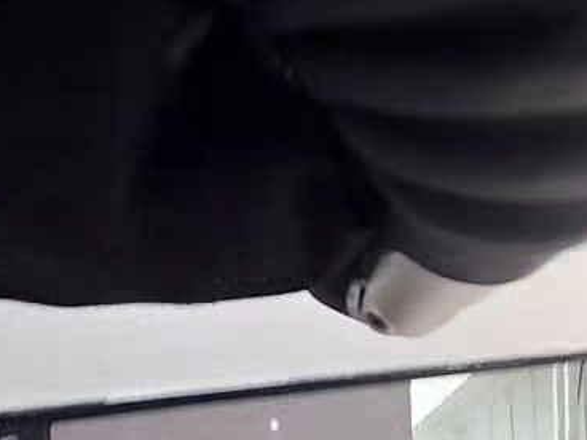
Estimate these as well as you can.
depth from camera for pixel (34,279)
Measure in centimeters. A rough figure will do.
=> 8 centimeters
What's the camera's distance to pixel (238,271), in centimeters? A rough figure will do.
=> 9 centimeters
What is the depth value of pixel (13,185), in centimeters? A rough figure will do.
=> 7 centimeters
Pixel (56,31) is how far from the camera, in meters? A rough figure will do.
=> 0.06 meters
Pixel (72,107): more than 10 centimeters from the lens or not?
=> no
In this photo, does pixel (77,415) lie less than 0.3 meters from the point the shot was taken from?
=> yes
